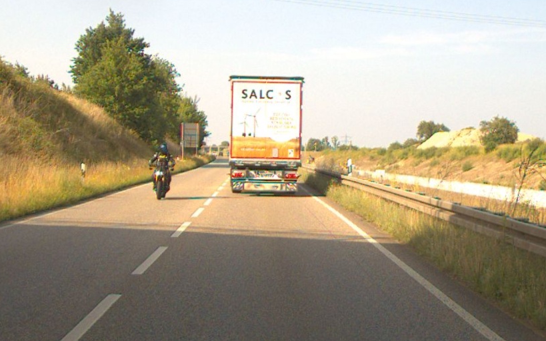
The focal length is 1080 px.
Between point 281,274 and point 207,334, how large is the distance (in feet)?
15.2

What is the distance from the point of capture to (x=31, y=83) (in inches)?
2881

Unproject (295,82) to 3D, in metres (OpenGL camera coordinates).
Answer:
(0.77, 2.88, -37.14)

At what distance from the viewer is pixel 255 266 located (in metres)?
14.8

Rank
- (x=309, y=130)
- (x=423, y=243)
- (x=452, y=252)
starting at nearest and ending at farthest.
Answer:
(x=452, y=252) → (x=423, y=243) → (x=309, y=130)

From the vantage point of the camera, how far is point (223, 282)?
509 inches

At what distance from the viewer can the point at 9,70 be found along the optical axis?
200 ft

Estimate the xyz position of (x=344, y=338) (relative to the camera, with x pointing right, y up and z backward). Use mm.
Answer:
(603, -1355, -9133)

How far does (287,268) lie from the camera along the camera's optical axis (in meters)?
14.6

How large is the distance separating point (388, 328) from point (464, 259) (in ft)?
14.5

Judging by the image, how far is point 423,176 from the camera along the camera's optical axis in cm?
2370

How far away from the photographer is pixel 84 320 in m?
9.81

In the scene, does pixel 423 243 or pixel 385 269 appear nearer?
pixel 385 269

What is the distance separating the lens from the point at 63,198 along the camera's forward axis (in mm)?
30709

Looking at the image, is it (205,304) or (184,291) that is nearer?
(205,304)

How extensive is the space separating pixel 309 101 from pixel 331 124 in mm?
1110

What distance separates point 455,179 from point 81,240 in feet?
21.6

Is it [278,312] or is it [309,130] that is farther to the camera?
[309,130]

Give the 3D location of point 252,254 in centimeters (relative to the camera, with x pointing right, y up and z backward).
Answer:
(-31, -122, -1642)

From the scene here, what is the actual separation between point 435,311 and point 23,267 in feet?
20.2

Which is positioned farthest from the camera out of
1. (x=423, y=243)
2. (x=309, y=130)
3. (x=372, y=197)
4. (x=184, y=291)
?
(x=309, y=130)

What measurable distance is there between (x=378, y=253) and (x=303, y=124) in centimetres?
2012

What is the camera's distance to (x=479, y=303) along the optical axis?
11342mm
